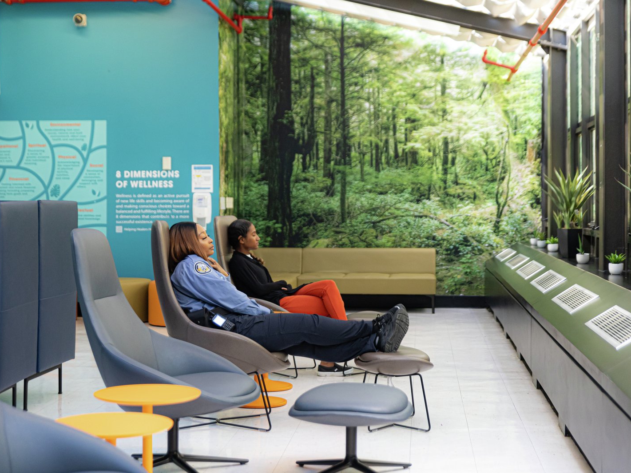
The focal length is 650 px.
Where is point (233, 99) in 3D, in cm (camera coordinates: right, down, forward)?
(-103, -173, 816)

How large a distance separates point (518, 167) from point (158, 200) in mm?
4530

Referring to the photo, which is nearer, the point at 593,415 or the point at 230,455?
the point at 593,415

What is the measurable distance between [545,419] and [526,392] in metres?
0.59

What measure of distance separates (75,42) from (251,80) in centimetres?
224

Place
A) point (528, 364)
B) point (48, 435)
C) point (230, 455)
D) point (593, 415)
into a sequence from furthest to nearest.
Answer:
point (528, 364) > point (230, 455) > point (593, 415) > point (48, 435)

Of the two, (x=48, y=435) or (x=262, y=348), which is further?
(x=262, y=348)

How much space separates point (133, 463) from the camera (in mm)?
1908

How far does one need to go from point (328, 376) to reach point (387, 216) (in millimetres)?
4013

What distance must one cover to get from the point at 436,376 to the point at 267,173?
4543mm

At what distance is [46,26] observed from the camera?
297 inches

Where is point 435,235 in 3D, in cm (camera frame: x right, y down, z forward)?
(157, -1, 850)

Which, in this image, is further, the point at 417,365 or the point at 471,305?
the point at 471,305

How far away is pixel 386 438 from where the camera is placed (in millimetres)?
3481

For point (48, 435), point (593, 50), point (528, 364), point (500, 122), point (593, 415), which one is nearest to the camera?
point (48, 435)

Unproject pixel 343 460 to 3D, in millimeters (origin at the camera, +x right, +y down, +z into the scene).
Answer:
(127, 1022, 2953)

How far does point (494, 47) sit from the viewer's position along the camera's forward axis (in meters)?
8.30

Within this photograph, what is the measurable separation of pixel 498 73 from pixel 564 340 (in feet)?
19.0

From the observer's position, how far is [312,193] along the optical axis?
28.4 feet

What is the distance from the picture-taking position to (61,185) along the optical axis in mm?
7572

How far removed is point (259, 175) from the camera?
28.5 ft

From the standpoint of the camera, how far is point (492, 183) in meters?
8.38

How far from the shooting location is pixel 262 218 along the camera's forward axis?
8719 millimetres
